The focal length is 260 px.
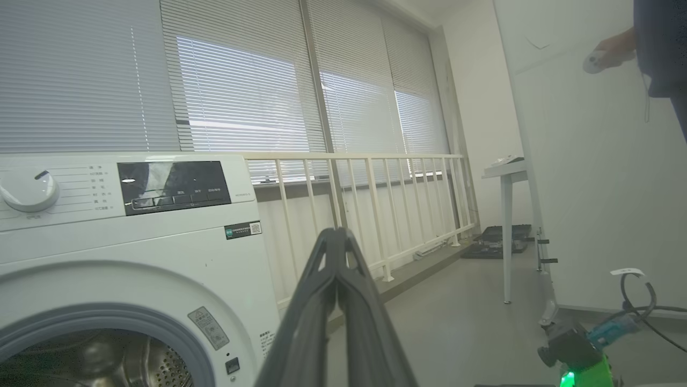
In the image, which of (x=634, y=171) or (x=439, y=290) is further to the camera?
(x=439, y=290)

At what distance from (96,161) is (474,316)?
155.4cm

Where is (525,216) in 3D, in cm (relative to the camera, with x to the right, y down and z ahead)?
(161.0, 26.4, 231.4)

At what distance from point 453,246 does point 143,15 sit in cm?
248.2

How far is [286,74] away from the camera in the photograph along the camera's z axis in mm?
1455

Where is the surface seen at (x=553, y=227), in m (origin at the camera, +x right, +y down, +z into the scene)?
(0.882, 0.170, 1.088)

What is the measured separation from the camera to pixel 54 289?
0.30m

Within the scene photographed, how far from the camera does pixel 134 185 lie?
0.37 metres

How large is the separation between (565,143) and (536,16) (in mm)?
510

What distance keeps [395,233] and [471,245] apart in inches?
36.58

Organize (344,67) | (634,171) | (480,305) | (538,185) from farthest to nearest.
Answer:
(344,67)
(480,305)
(538,185)
(634,171)

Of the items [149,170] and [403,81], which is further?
[403,81]

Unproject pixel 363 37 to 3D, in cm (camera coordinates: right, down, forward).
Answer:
(15.4, -108.8, 192.2)

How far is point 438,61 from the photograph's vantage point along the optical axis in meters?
2.59

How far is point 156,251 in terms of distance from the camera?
0.37m

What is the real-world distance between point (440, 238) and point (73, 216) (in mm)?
2218

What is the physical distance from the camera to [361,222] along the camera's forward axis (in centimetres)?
164.4

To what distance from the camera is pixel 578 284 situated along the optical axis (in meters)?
1.06

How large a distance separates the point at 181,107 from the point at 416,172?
62.22 inches

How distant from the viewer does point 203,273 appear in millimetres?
405

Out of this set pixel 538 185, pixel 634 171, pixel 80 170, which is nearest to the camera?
pixel 80 170

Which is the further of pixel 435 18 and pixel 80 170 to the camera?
pixel 435 18

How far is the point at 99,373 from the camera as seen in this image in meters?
0.33
